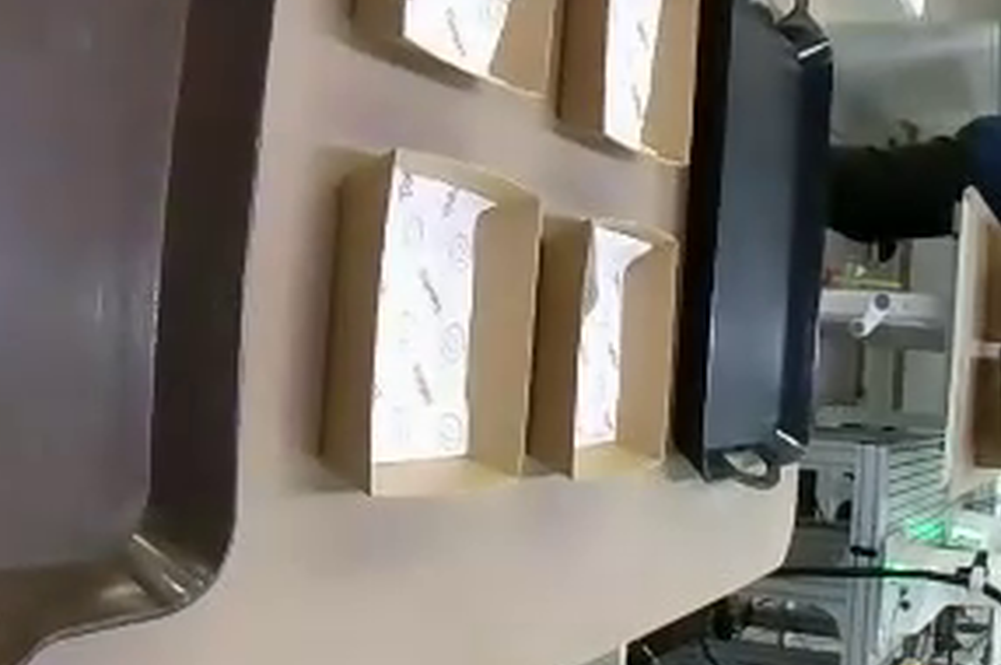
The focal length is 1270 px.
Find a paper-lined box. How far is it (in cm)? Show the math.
Position in the image: (628, 435)
Edge pixels: (594, 472), (613, 221)
Apparent size = sqrt((613 - 594)**2 + (472 - 221)**2) = 252 px
Real size ~ 15.3 cm
Depth = focal length * real size / apparent size = 1270 * 15.3 / 252 = 77.1 cm
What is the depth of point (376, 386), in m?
0.519
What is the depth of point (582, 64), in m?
0.684
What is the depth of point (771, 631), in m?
2.994
